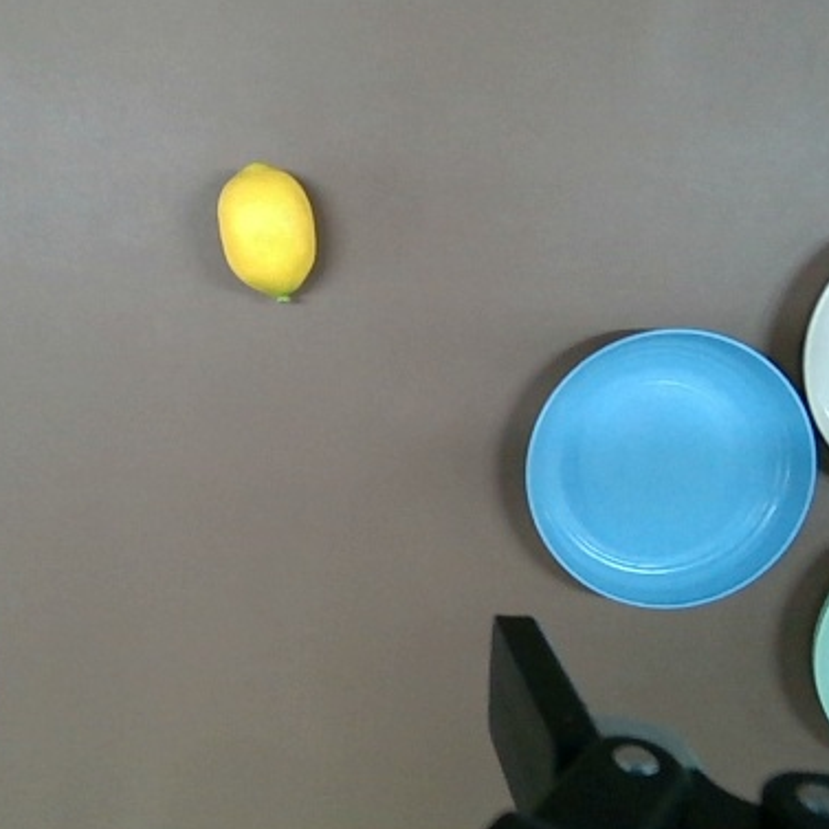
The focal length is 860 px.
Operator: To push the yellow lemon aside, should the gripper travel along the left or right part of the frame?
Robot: Left
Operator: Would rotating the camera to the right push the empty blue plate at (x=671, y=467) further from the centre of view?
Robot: No
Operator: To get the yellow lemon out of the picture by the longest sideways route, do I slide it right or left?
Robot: Right
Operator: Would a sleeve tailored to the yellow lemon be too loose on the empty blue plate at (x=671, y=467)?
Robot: No
